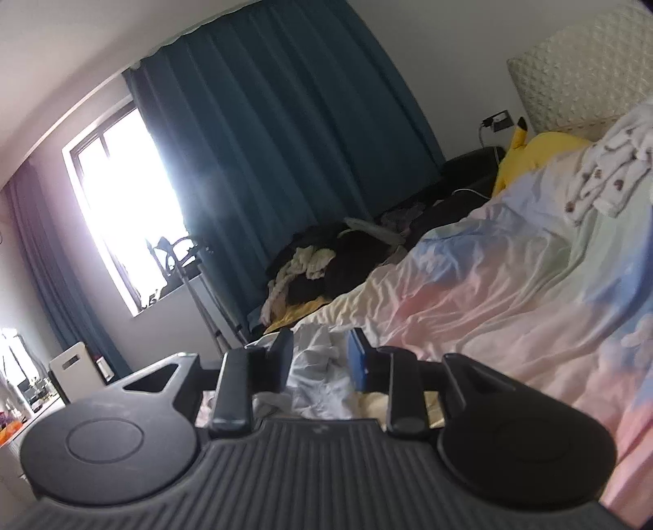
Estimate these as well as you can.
From the camera's point of view, which is nearer: the point at [108, 284] or the point at [376, 488]?
point at [376, 488]
Measured from the camera, is the blue curtain at [278, 155] farther than the yellow plush toy at [535, 151]?
yes
Estimate how far from the lens the shirt at [323, 379] is. [centimeters]
48.3
